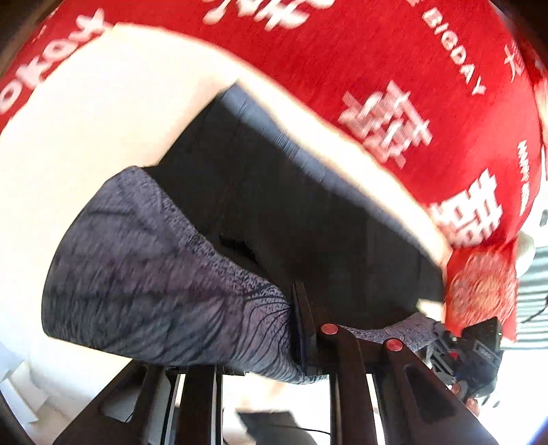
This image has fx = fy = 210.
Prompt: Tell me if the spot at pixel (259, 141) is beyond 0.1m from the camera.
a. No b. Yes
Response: b

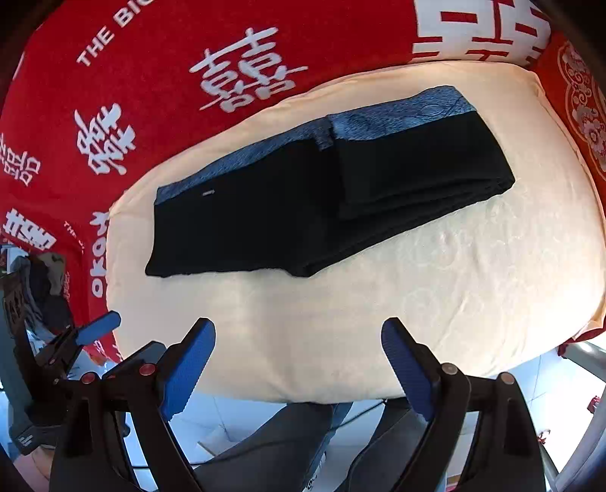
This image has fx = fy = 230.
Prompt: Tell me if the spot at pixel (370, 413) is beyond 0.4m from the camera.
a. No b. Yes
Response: b

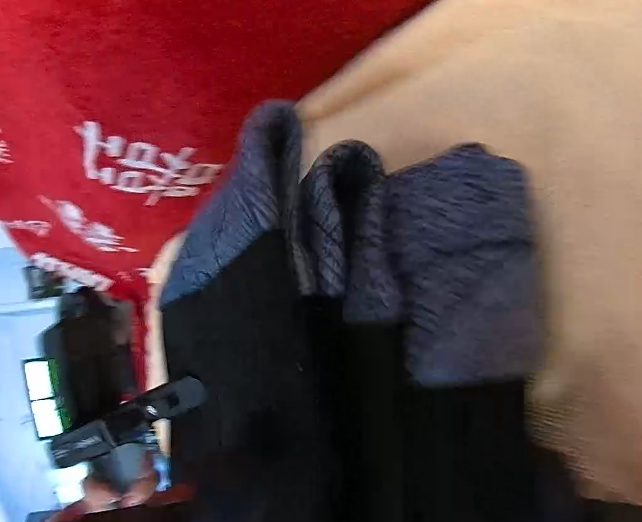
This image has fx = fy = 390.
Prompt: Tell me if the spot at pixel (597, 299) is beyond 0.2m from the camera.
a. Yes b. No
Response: b

